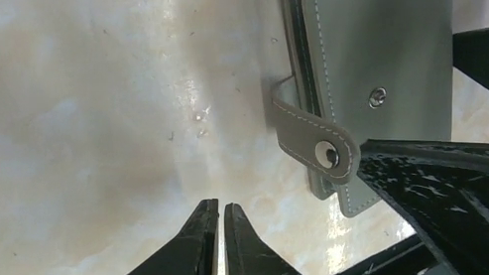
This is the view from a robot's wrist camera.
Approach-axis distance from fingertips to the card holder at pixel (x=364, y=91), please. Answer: 4.6 centimeters.
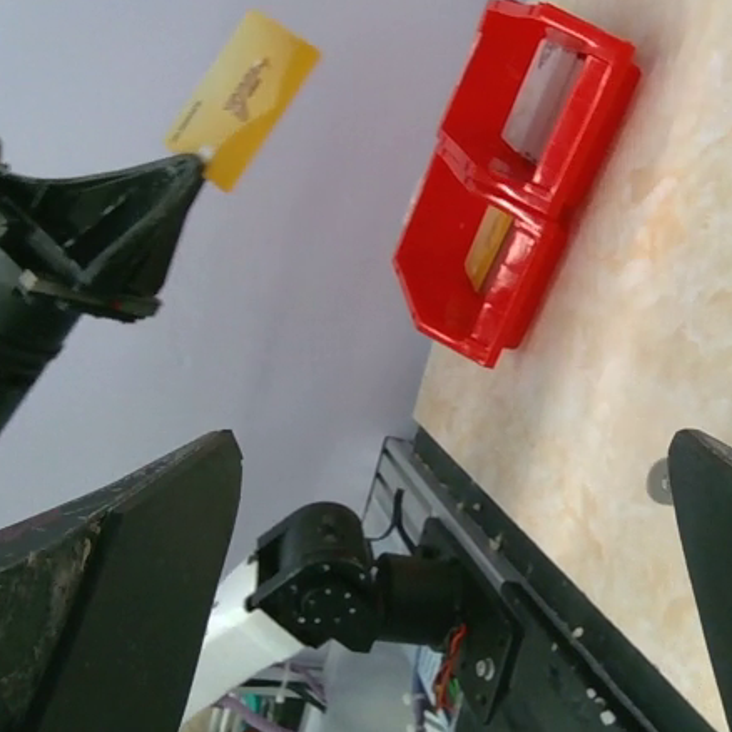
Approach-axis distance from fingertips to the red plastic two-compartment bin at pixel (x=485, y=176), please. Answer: 34.1 centimeters.
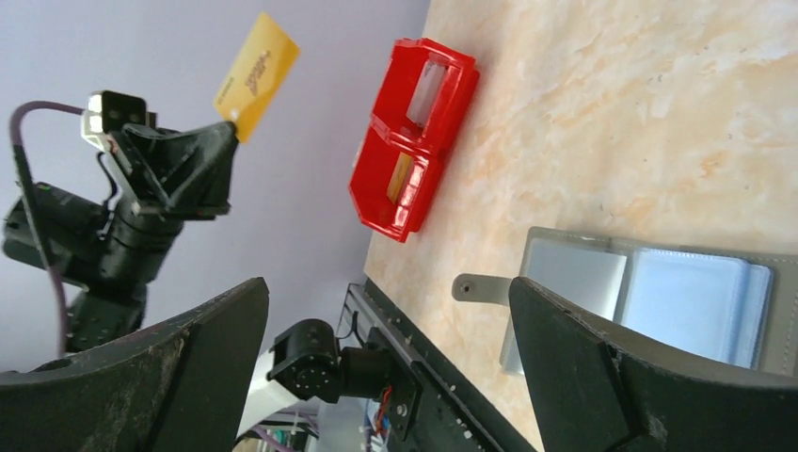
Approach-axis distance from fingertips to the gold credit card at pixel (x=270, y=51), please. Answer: 20.0 centimeters.
